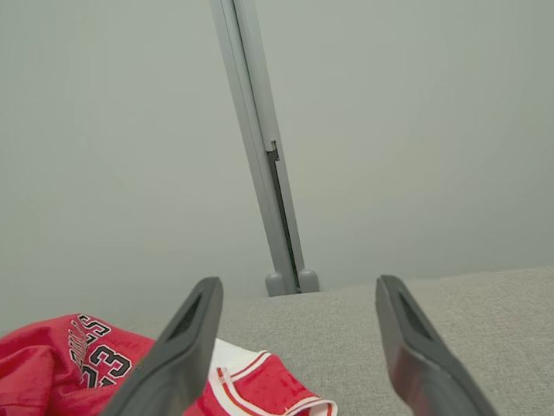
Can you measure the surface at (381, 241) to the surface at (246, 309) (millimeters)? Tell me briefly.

Around 368 mm.

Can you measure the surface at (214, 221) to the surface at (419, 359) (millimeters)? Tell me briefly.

Around 684 mm.

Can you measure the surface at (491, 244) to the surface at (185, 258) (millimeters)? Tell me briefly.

Around 595 mm.

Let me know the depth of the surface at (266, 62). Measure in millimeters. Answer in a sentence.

I'd estimate 641 mm.

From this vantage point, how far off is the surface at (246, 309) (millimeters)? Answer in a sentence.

I'd say 436 mm.

